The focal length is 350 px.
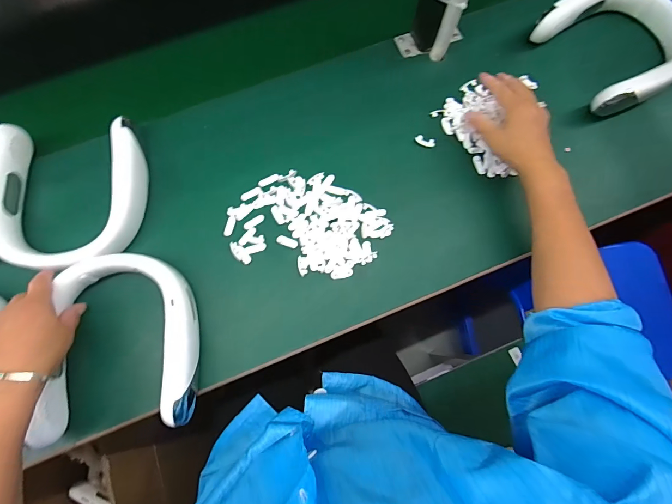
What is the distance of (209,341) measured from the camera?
0.44 metres

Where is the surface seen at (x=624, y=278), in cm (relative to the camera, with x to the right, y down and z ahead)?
(68.6, 6.1, 85.6)

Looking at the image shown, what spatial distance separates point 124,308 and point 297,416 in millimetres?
270

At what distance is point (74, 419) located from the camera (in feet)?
1.38

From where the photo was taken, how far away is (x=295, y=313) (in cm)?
46.1

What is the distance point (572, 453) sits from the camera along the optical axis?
261 mm

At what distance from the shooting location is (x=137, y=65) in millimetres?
558

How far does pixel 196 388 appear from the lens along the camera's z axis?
1.383 ft

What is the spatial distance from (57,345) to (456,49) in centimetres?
67.3

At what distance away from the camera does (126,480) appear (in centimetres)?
60.9

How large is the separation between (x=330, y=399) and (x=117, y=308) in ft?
1.02

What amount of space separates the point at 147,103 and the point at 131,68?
5.5cm

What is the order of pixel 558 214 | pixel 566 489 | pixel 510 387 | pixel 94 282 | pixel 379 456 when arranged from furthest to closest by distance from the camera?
pixel 94 282 > pixel 558 214 > pixel 510 387 > pixel 379 456 > pixel 566 489

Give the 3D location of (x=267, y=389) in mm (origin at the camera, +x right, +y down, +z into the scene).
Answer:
(-126, 252, 654)

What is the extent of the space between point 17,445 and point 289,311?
0.29 metres

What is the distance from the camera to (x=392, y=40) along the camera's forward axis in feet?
1.84

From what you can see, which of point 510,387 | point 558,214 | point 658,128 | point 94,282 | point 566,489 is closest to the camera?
point 566,489

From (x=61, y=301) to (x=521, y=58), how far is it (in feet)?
2.40

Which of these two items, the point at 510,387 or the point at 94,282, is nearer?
the point at 510,387

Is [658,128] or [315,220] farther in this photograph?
[658,128]

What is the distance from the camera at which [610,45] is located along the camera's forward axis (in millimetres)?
548

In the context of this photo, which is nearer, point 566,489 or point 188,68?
point 566,489

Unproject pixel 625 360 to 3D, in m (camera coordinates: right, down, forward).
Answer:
(0.257, 0.097, 0.321)
